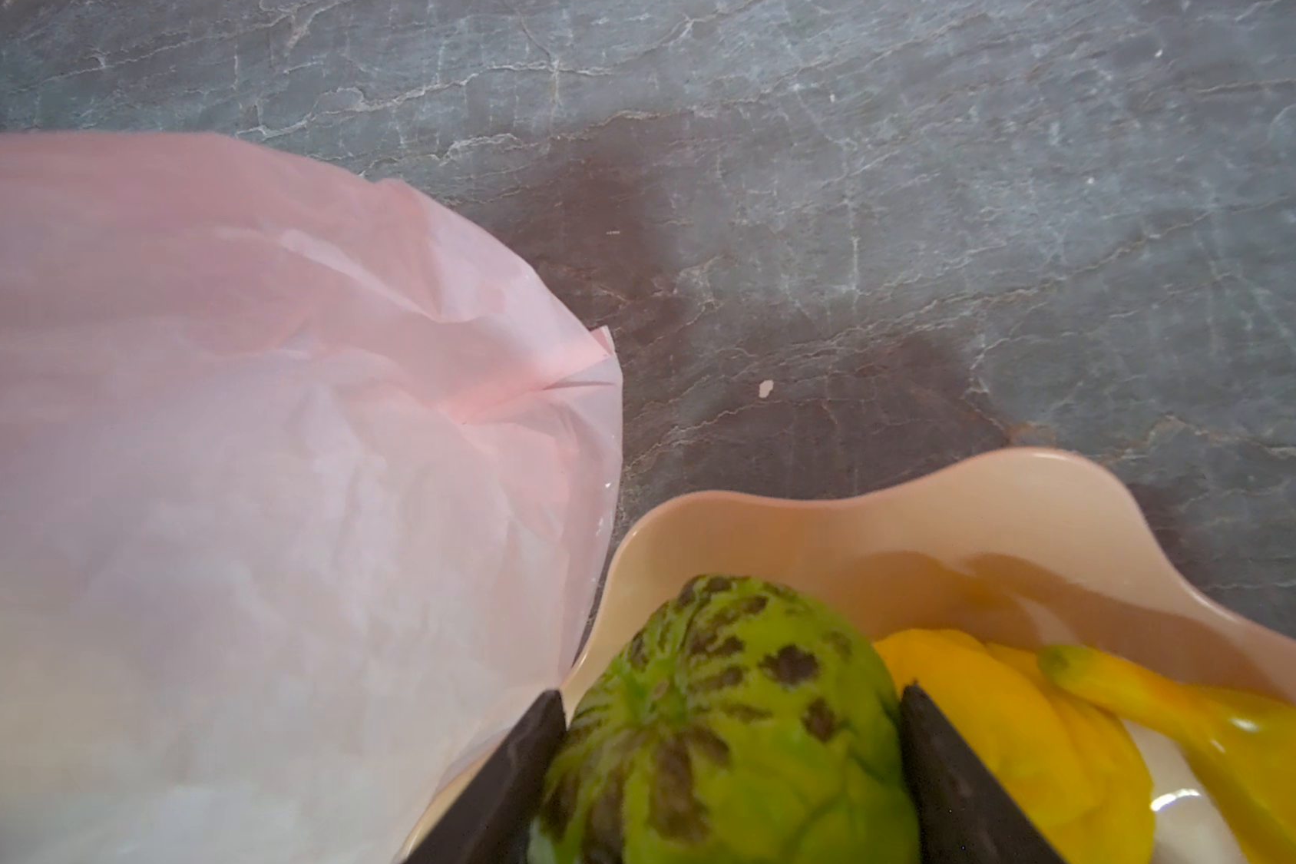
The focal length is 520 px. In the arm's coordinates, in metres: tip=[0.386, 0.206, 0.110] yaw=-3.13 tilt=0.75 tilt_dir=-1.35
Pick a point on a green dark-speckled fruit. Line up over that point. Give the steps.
Green dark-speckled fruit: at (728, 748)
Spot straight below the gripper: (716, 725)
Gap right in the image ≈ 0.007 m
Gap up in the image ≈ 0.004 m
Image right, in the arm's axes = (cos(yaw), sin(yaw)) = (cos(-3.13), sin(-3.13)) = (-1.000, -0.012)
Image up, in the arm's axes = (-sin(yaw), cos(yaw)) = (0.012, -1.000)
Move = gap right × image right + gap up × image up = 0.007 × (-1.000, -0.012) + 0.004 × (0.012, -1.000) = (-0.007, -0.004) m
New position = tip + move = (0.386, 0.206) + (-0.007, -0.004) = (0.379, 0.202) m
Length of the move = √((-0.007)² + (-0.004)²) = 0.008 m
Lined up to begin with (within 0.02 m)? 0.008 < 0.02, so yes
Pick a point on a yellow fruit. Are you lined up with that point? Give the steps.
Yellow fruit: at (1008, 723)
Spot straight below the gripper: (716, 725)
Gap right in the image ≈ 0.057 m
Gap up in the image ≈ -0.003 m
Image right, in the arm's axes = (cos(yaw), sin(yaw)) = (cos(-3.13), sin(-3.13)) = (-1.000, -0.012)
Image up, in the arm's axes = (-sin(yaw), cos(yaw)) = (0.012, -1.000)
Move = gap right × image right + gap up × image up = 0.057 × (-1.000, -0.012) + (-0.003) × (0.012, -1.000) = (-0.057, 0.002) m
New position = tip + move = (0.386, 0.206) + (-0.057, 0.002) = (0.329, 0.208) m
Length of the move = √((-0.057)² + 0.002²) = 0.057 m
Lined up (within 0.02 m)? 0.057 ≥ 0.02, so no
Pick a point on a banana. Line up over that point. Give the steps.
Banana: at (1271, 763)
Spot straight below the gripper: (716, 725)
Gap right in the image ≈ 0.108 m
Gap up in the image ≈ -0.009 m
Image right, in the arm's axes = (cos(yaw), sin(yaw)) = (cos(-3.13), sin(-3.13)) = (-1.000, -0.012)
Image up, in the arm's axes = (-sin(yaw), cos(yaw)) = (0.012, -1.000)
Move = gap right × image right + gap up × image up = 0.108 × (-1.000, -0.012) + (-0.009) × (0.012, -1.000) = (-0.108, 0.008) m
New position = tip + move = (0.386, 0.206) + (-0.108, 0.008) = (0.278, 0.214) m
Length of the move = √((-0.108)² + 0.008²) = 0.108 m
Lined up to begin with (within 0.02 m)? 0.108 ≥ 0.02, so no
